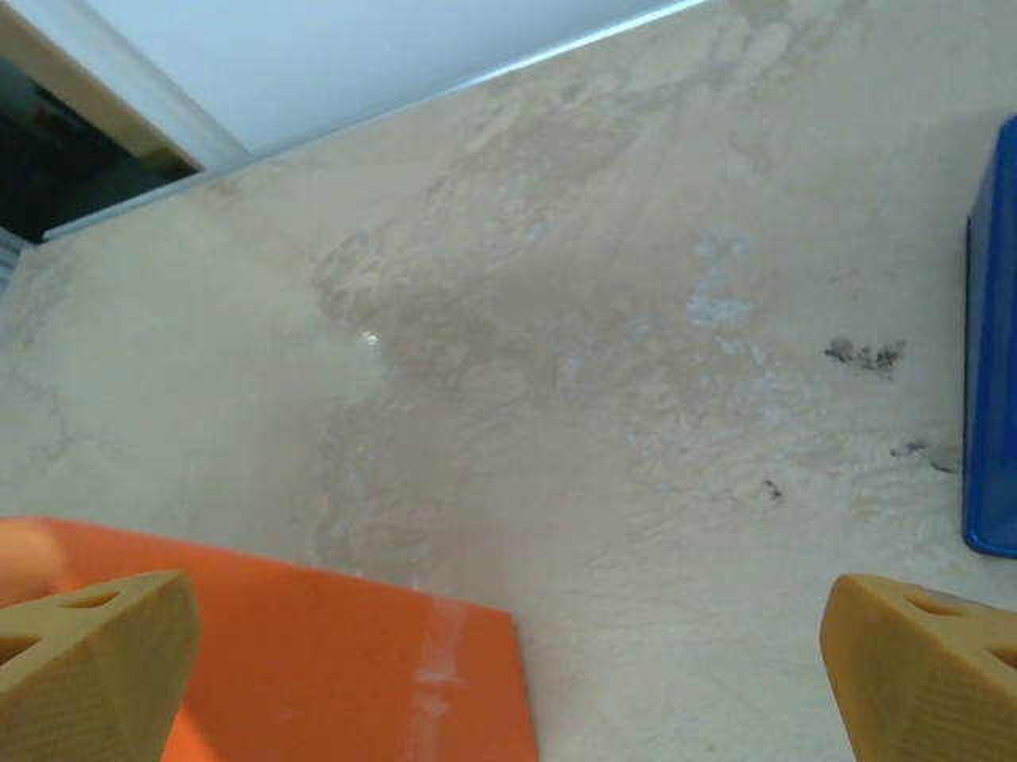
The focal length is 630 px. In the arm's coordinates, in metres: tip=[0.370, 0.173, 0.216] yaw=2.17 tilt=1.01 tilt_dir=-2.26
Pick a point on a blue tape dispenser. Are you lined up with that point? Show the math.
Blue tape dispenser: at (993, 383)
Where the gripper would land, going straight down: (713, 667)
Offset right in the picture ~ 0.115 m
Offset up in the picture ~ 0.087 m
Picture right, in the arm's axes = (cos(yaw), sin(yaw)) = (cos(2.17), sin(2.17)) = (-0.564, 0.826)
Picture up, in the arm's axes = (-sin(yaw), cos(yaw)) = (-0.826, -0.564)
Move = offset right * picture right + offset up * picture up = 0.115 * (-0.564, 0.826) + 0.087 * (-0.826, -0.564) = (-0.137, 0.046) m
Goal = tip + move = (0.370, 0.173) + (-0.137, 0.046) = (0.233, 0.219) m
Distance to move = sqrt((-0.137)**2 + 0.046**2) = 0.145 m
Lined up (within 0.02 m)? 0.145 >= 0.02, so no
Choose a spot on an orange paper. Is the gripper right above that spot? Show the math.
Orange paper: at (288, 669)
Where the gripper would land, going straight down: (713, 667)
Offset right in the picture ~ -0.085 m
Offset up in the picture ~ -0.005 m
Picture right, in the arm's axes = (cos(yaw), sin(yaw)) = (cos(2.17), sin(2.17)) = (-0.564, 0.826)
Picture up, in the arm's axes = (-sin(yaw), cos(yaw)) = (-0.826, -0.564)
Move = offset right * picture right + offset up * picture up = -0.085 * (-0.564, 0.826) + (-0.005) * (-0.826, -0.564) = (0.052, -0.067) m
Goal = tip + move = (0.370, 0.173) + (0.052, -0.067) = (0.422, 0.106) m
Distance to move = sqrt(0.052**2 + (-0.067)**2) = 0.085 m
Lined up (within 0.02 m)? 0.085 >= 0.02, so no
